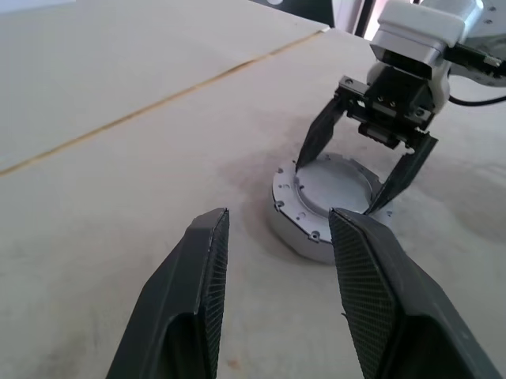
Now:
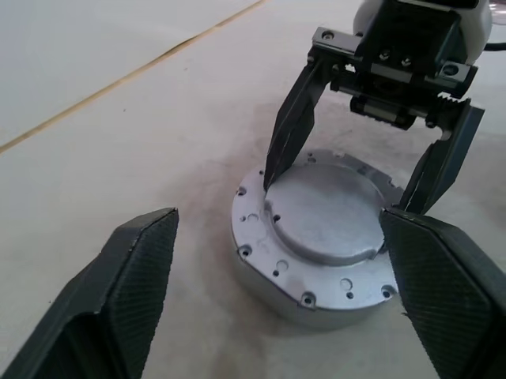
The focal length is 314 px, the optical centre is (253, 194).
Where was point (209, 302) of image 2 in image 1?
[252, 236]
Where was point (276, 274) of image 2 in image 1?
[298, 219]
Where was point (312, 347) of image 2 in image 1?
[315, 271]
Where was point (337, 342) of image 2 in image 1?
[332, 271]
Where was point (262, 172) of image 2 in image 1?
[294, 161]
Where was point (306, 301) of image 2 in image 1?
[313, 236]
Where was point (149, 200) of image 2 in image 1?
[215, 170]
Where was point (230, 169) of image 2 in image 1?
[272, 159]
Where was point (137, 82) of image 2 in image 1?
[208, 89]
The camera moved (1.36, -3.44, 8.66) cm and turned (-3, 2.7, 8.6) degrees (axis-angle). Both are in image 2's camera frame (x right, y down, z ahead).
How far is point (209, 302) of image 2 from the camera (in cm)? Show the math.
Match in image 1: (252, 236)
Lens distortion: small
Corrected for the turn = (252, 236) rotated by (3, -2.7, -8.6) degrees = (242, 220)
Shift in y = 220 − 302 = -82 px
Pixels from centre = 220 − 194 = 26 px
Depth = (focal length × move down − pixels from centre × move ahead) ÷ shift = (314 × (-3.44) − 26 × 8.66) ÷ (-82) = (-1080.16 − 225.16) ÷ (-82) = -1305.32 ÷ (-82) = 15.9 cm
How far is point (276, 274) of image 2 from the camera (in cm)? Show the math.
Match in image 1: (298, 219)
Lens distortion: small
Corrected for the turn = (298, 219) rotated by (3, -2.7, -8.6) degrees = (285, 197)
Shift in y = 197 − 274 = -77 px
Pixels from centre = 197 − 194 = 3 px
Depth = (focal length × move down − pixels from centre × move ahead) ÷ shift = (314 × (-3.44) − 3 × 8.66) ÷ (-77) = (-1080.16 − 25.98) ÷ (-77) = -1106.14 ÷ (-77) = 14.4 cm
